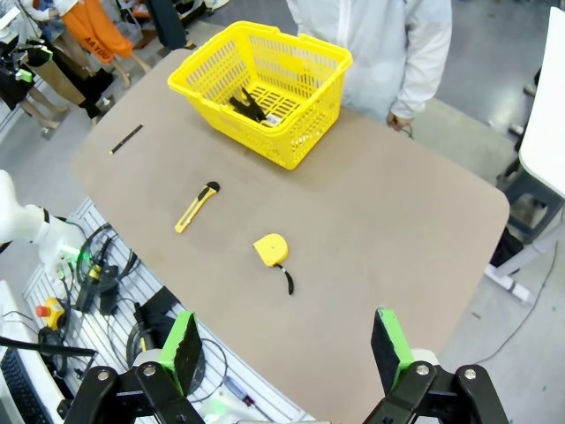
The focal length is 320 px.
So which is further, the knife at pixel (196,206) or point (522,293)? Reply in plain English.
Point (522,293) sits farther back.
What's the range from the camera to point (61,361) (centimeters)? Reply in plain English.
About 75.8 cm.
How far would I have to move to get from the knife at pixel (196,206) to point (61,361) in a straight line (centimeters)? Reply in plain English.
~68.2 cm
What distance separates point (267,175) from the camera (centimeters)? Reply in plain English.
Around 72.2 cm.
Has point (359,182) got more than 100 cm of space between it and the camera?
no
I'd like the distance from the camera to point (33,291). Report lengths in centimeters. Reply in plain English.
Point (33,291) sits about 91.6 cm away.
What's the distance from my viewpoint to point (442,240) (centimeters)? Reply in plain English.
I'd say 58.2 cm.
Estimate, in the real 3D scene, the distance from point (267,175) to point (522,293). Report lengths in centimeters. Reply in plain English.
That's roughly 145.2 cm.
